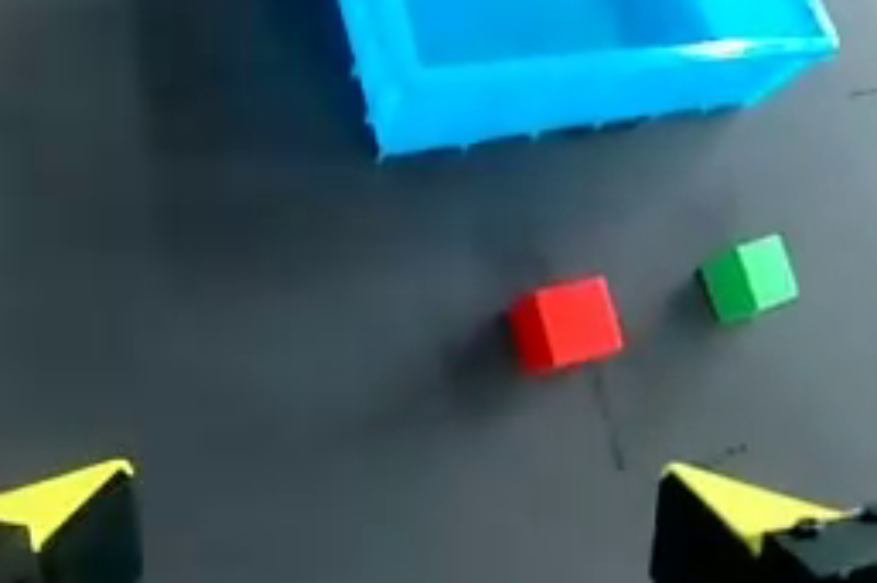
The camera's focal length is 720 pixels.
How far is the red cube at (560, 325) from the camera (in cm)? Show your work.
Real span ≈ 4.0 cm
Edge pixels: (516, 339), (615, 310)
Span in the image = √((615 − 516)² + (339 − 310)²) = 103 px
Distance = focal length × real span ÷ span in the image = 720 × 4.0 ÷ 103 = 28.0 cm
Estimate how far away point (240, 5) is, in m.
0.32
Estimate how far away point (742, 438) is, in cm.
28.6
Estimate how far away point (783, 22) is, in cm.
31.7
